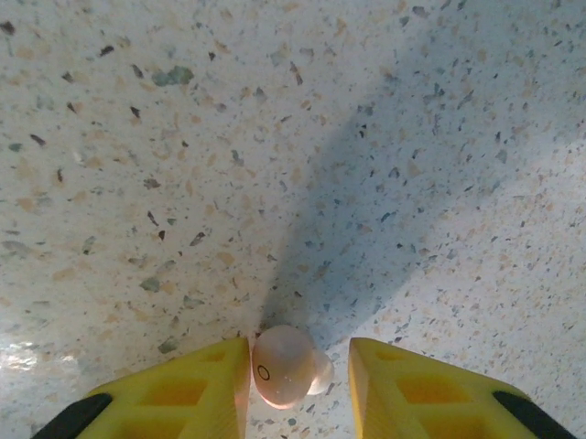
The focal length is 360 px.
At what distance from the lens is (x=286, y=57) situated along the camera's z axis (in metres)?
0.077

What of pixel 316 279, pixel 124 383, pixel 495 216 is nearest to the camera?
pixel 124 383

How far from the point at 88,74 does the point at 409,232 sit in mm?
89

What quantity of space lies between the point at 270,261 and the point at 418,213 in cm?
4.8

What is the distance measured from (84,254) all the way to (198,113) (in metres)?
0.037

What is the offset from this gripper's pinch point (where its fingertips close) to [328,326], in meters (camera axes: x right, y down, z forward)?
(0.009, -0.004, 0.013)

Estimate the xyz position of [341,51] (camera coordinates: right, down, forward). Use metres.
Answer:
(0.011, -0.039, 0.082)

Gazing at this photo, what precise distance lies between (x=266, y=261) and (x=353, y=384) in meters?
0.037

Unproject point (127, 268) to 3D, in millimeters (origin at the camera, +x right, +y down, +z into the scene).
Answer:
(-36, 10, 76)

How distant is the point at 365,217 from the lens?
0.326 ft

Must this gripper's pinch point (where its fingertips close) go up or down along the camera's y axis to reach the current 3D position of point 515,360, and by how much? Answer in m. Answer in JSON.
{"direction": "down", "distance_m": 0.028}

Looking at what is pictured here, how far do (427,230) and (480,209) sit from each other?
23 millimetres

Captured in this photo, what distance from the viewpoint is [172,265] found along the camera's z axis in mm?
80

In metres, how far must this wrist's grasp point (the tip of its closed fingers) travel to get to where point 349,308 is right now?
0.022

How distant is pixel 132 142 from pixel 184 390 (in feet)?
0.165

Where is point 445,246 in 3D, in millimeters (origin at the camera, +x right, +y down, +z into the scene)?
(49, 8, 117)

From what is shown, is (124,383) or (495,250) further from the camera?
(495,250)

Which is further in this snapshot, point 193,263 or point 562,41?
point 562,41

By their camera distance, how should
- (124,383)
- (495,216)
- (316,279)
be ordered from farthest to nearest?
(495,216)
(316,279)
(124,383)

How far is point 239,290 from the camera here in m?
0.090

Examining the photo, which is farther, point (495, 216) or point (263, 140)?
point (495, 216)

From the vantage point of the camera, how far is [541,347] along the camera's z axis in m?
0.167

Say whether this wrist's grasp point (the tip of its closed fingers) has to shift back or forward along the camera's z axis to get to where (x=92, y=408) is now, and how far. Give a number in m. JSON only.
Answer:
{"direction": "back", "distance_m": 0.034}

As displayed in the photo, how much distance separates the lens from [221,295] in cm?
8.8

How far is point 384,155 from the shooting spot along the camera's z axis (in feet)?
0.314

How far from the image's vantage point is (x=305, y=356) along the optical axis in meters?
0.090

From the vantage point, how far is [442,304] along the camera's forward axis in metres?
0.125
